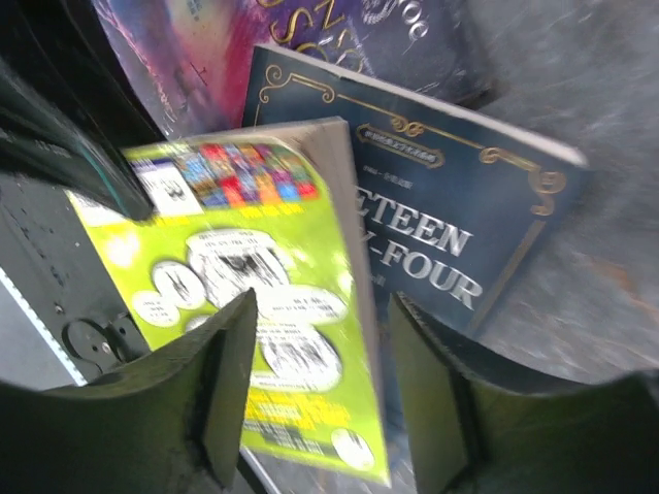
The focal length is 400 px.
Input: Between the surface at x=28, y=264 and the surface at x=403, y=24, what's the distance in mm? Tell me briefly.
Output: Roughly 335 mm in a straight line.
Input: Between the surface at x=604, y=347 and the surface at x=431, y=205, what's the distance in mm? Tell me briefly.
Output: Roughly 122 mm in a straight line.
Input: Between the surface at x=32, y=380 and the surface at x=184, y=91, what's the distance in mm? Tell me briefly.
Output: Roughly 336 mm in a straight line.
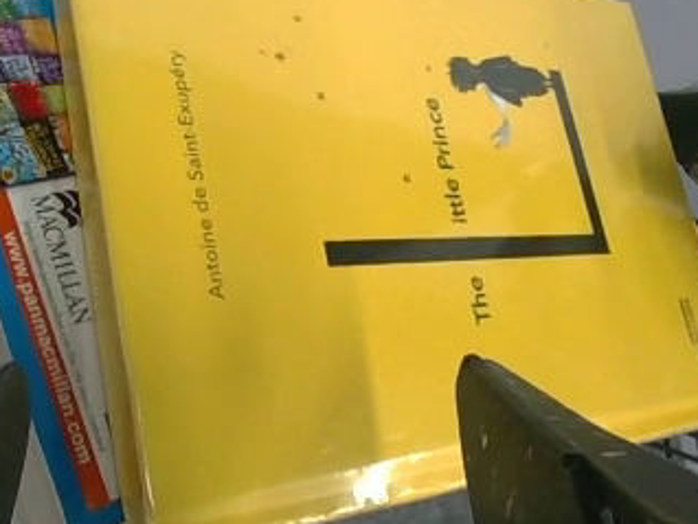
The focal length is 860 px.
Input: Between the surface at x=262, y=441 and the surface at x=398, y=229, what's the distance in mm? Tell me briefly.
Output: Roughly 67 mm in a straight line.
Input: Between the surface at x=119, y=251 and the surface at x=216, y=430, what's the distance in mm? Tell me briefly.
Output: Roughly 40 mm in a straight line.
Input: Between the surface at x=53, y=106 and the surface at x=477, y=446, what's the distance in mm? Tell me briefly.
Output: Roughly 113 mm in a straight line.
